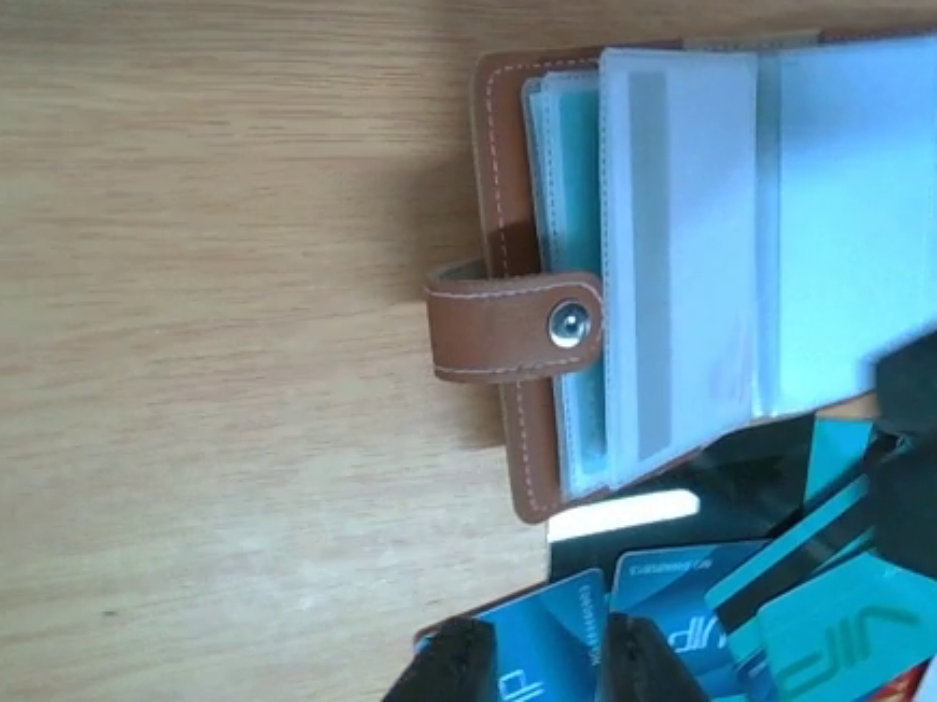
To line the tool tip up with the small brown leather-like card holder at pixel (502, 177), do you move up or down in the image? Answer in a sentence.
For the jaws to point directly at the small brown leather-like card holder at pixel (502, 177), the camera frame direction is up.
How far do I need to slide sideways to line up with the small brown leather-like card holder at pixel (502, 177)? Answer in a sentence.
Lining my fingers up with the small brown leather-like card holder at pixel (502, 177) takes a sideways move of 1 cm left.
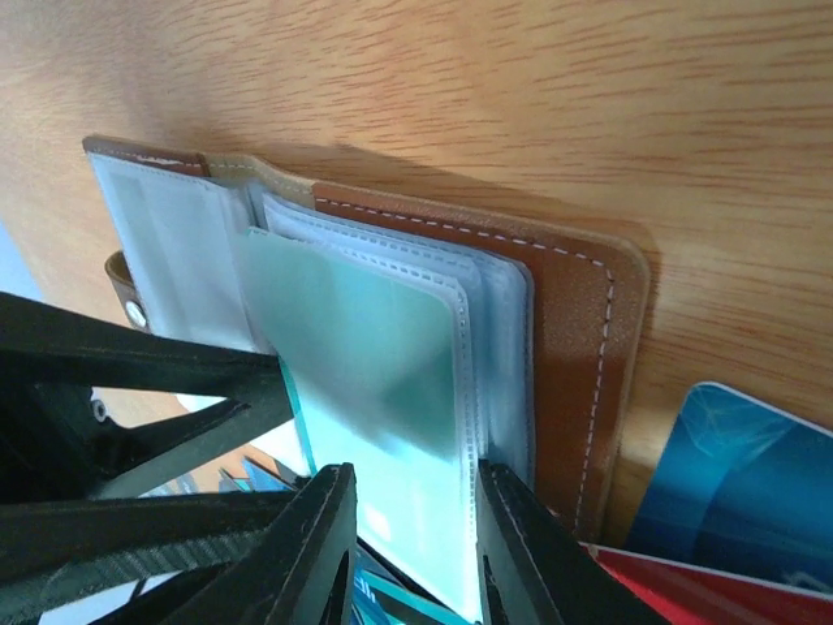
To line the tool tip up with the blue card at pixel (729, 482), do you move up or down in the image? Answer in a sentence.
For the jaws to point directly at the blue card at pixel (729, 482), the camera frame direction is up.
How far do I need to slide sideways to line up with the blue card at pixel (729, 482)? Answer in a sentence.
Lining my fingers up with the blue card at pixel (729, 482) takes a sideways move of 4 cm right.
